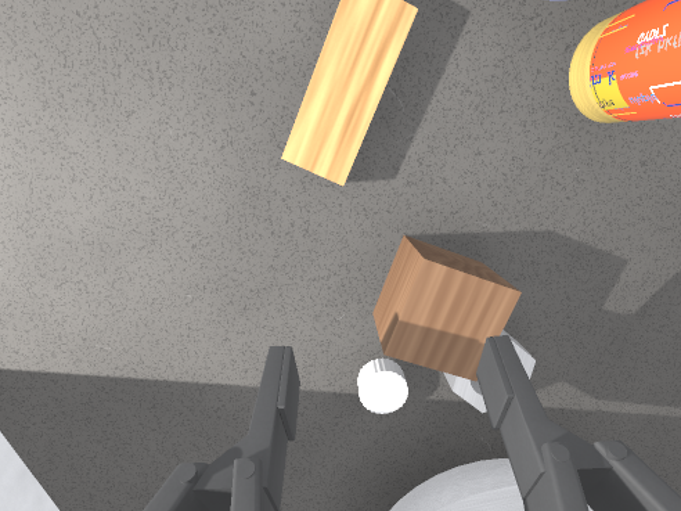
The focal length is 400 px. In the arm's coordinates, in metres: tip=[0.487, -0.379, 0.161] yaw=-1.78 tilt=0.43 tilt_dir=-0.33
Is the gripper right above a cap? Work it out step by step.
Cap: pixel (382, 385)
Going straight down, the gripper lands at: (371, 297)
Error right in the image ≈ 0.003 m
Error up in the image ≈ -0.044 m
Image right, in the arm's axes = (cos(yaw), sin(yaw)) = (cos(-1.78), sin(-1.78)) = (-0.208, -0.978)
Image up, in the arm's axes = (-sin(yaw), cos(yaw)) = (0.978, -0.208)
Move = error right · image right + error up · image up = 0.003 · (-0.208, -0.978) + (-0.044) · (0.978, -0.208) = (-0.044, 0.006) m
Goal = tip + move = (0.487, -0.379) + (-0.044, 0.006) = (0.443, -0.373) m
Distance to move = √((-0.044)² + 0.006²) = 0.044 m
Lined up (within 0.02 m)? 0.044 ≥ 0.02, so no
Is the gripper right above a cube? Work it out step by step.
Cube: pixel (440, 308)
Going straight down, the gripper lands at: (371, 297)
Error right in the image ≈ 0.024 m
Error up in the image ≈ 0.010 m, ignoring height (the point only appears below the landing spot because of the viewpoint)
Image right, in the arm's axes = (cos(yaw), sin(yaw)) = (cos(-1.78), sin(-1.78)) = (-0.208, -0.978)
Image up, in the arm's axes = (-sin(yaw), cos(yaw)) = (0.978, -0.208)
Move = error right · image right + error up · image up = 0.024 · (-0.208, -0.978) + 0.010 · (0.978, -0.208) = (0.005, -0.026) m
Goal = tip + move = (0.487, -0.379) + (0.005, -0.026) = (0.492, -0.405) m
Distance to move = √(0.005² + (-0.026)²) = 0.026 m
Lined up (within 0.02 m)? 0.026 ≥ 0.02, so no
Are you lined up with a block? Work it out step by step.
Block: pixel (349, 79)
Going straight down, the gripper lands at: (371, 297)
Error right in the image ≈ -0.006 m
Error up in the image ≈ 0.098 m
Image right, in the arm's axes = (cos(yaw), sin(yaw)) = (cos(-1.78), sin(-1.78)) = (-0.208, -0.978)
Image up, in the arm's axes = (-sin(yaw), cos(yaw)) = (0.978, -0.208)
Move = error right · image right + error up · image up = -0.006 · (-0.208, -0.978) + 0.098 · (0.978, -0.208) = (0.097, -0.015) m
Goal = tip + move = (0.487, -0.379) + (0.097, -0.015) = (0.584, -0.394) m
Distance to move = √(0.097² + (-0.015)²) = 0.098 m
Lined up (within 0.02 m)? 0.098 ≥ 0.02, so no
